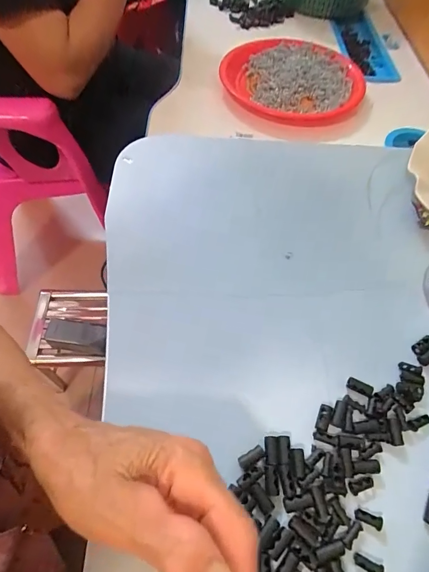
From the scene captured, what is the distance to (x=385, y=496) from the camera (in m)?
0.240

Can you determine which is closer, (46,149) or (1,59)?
(1,59)

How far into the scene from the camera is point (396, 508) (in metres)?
0.237

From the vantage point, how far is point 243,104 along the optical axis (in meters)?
0.561

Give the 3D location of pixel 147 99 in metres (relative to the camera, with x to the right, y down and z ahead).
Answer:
(-0.148, -0.410, 0.790)

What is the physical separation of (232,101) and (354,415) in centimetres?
51.7

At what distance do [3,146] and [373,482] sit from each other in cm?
81.5

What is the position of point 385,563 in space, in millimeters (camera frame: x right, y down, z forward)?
(106, 172, 222)

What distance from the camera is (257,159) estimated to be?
1.271 feet

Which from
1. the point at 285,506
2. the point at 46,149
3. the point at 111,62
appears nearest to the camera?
the point at 285,506

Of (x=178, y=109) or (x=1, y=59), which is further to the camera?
(x=178, y=109)

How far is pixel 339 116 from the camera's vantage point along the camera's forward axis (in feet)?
1.755

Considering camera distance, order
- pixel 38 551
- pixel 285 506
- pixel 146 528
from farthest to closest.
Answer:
pixel 38 551, pixel 285 506, pixel 146 528

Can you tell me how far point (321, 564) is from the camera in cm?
21.4

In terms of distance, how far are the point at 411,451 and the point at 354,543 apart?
74mm

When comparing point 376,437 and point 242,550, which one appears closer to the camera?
point 242,550

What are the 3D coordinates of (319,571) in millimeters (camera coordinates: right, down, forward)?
(62, 169, 212)

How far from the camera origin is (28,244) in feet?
4.063

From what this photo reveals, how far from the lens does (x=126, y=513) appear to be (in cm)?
15.2

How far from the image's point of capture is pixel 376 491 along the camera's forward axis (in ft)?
0.792

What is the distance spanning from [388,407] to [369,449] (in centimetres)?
3.6

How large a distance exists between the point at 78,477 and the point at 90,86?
0.925 m

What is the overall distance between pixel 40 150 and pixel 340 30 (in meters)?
0.634
